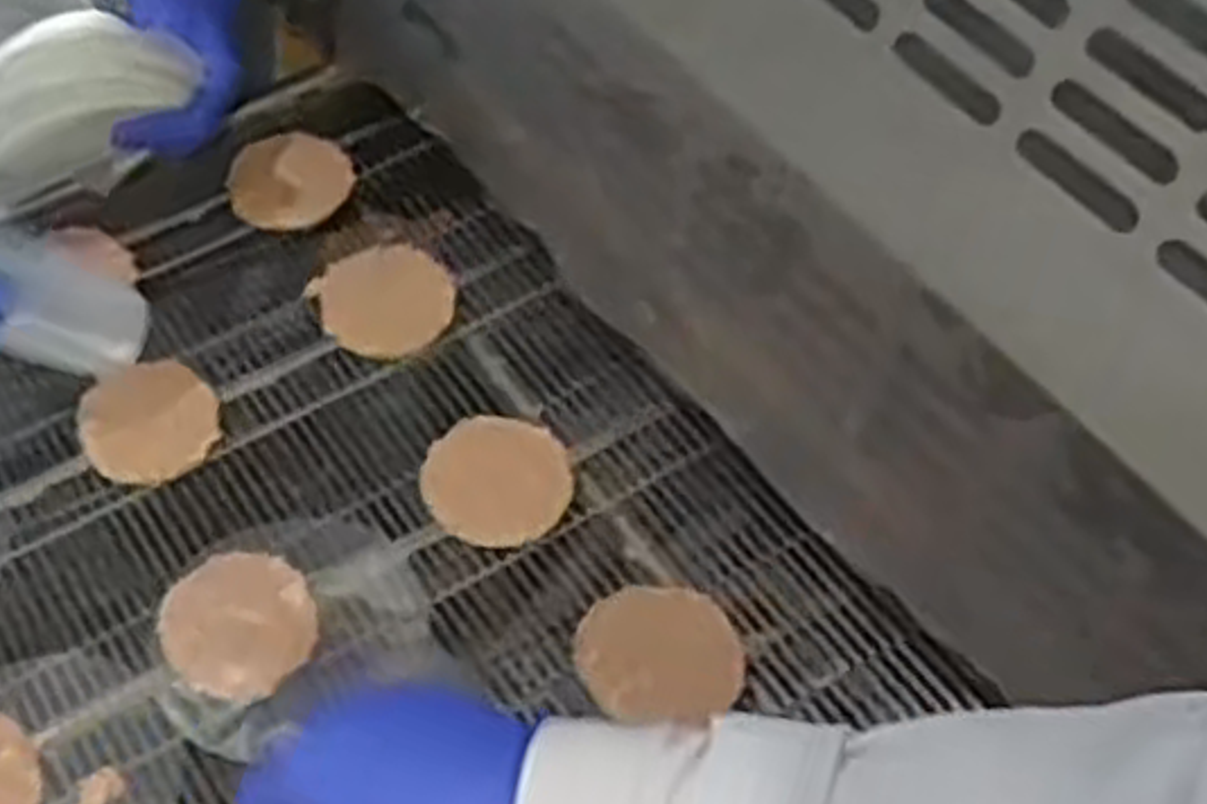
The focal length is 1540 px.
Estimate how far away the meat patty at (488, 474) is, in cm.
72.9
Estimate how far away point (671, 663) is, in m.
0.66
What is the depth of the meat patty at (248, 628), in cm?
69.4
